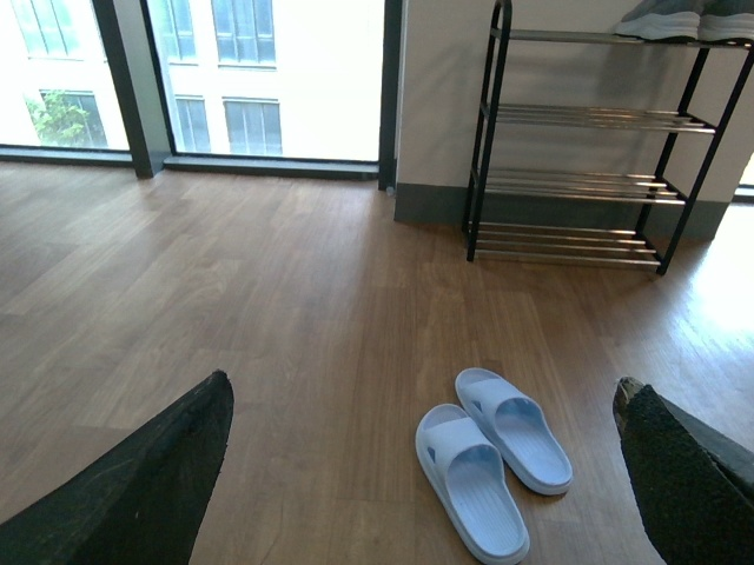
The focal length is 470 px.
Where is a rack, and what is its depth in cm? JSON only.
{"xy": [587, 246], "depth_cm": 121.6}
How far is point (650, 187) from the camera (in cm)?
119.0
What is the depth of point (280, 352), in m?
0.853
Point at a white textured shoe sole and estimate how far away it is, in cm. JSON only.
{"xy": [653, 26], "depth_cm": 89.1}
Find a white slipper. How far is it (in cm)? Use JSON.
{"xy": [462, 464], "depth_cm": 62.9}
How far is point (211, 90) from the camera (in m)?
1.628
